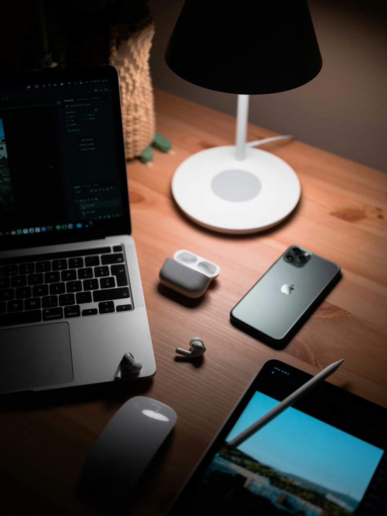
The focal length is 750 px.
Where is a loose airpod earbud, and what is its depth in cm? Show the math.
Location: (194, 348)
Edges: (179, 354), (204, 344)
Size in pixels = sqrt((204 - 179)^2 + (354 - 344)^2) = 27 px
True size ≈ 2.9 cm
Depth = focal length * true size / size in pixels = 750 * 2.9 / 27 = 80.6 cm
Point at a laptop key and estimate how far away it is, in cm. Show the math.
Location: (110, 294)
Edges: (93, 296), (128, 291)
Size in pixels = sqrt((128 - 93)^2 + (296 - 291)^2) = 35 px
True size ≈ 4.1 cm
Depth = focal length * true size / size in pixels = 750 * 4.1 / 35 = 87.9 cm
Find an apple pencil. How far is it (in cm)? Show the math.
Location: (285, 404)
Edges: (227, 445), (343, 359)
Size in pixels = sqrt((343 - 227)^2 + (445 - 359)^2) = 144 px
True size ≈ 14.5 cm
Depth = focal length * true size / size in pixels = 750 * 14.5 / 144 = 75.5 cm
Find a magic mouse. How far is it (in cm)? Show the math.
Location: (128, 445)
Edges: (96, 489), (160, 402)
Size in pixels = sqrt((160 - 96)^2 + (489 - 402)^2) = 108 px
True size ≈ 10.7 cm
Depth = focal length * true size / size in pixels = 750 * 10.7 / 108 = 74.3 cm
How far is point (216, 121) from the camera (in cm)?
113.8
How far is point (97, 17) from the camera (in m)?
0.926
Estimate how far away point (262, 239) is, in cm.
95.9
